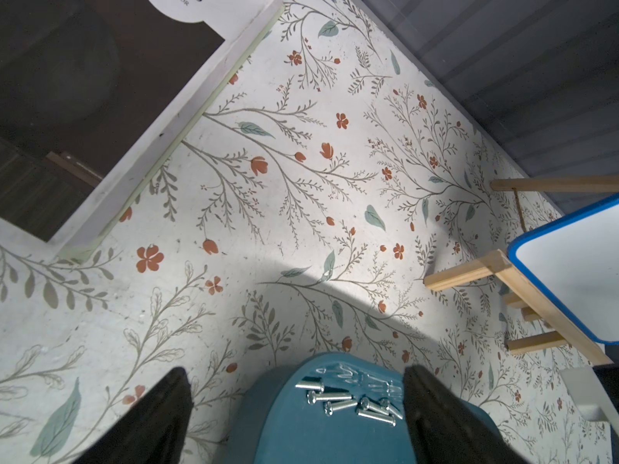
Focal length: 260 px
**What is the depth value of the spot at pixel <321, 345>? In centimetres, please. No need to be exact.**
about 22 centimetres

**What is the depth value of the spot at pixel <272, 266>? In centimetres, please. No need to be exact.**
about 20 centimetres

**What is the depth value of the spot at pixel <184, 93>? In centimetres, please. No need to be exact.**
about 14 centimetres

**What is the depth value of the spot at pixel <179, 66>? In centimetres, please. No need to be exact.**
about 14 centimetres

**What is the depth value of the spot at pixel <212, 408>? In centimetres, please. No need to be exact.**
about 17 centimetres

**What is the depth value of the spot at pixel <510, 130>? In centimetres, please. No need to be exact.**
about 45 centimetres

